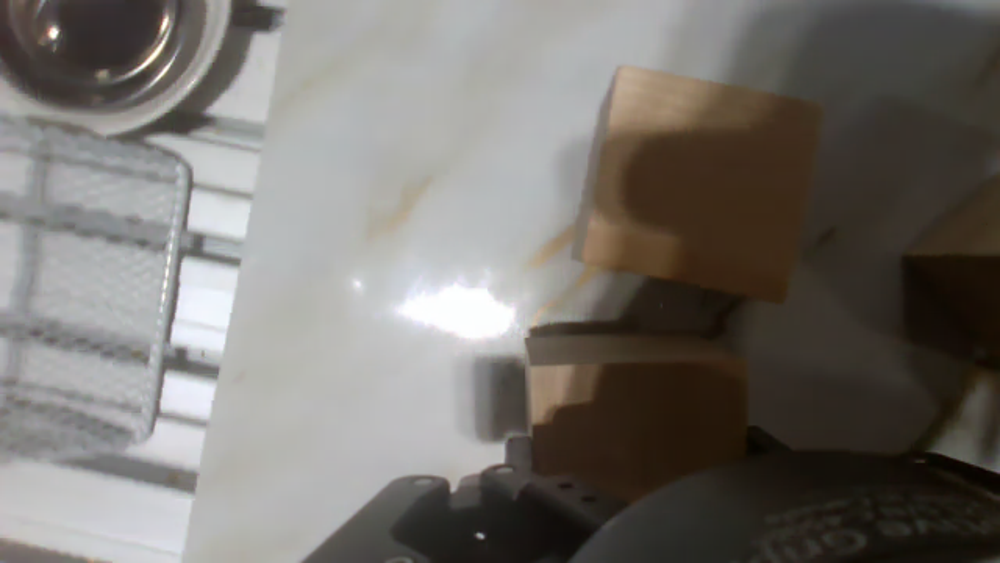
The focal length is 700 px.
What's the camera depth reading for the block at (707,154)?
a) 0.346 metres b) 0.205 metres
b)

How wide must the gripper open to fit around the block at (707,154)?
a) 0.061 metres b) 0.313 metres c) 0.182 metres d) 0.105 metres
a)

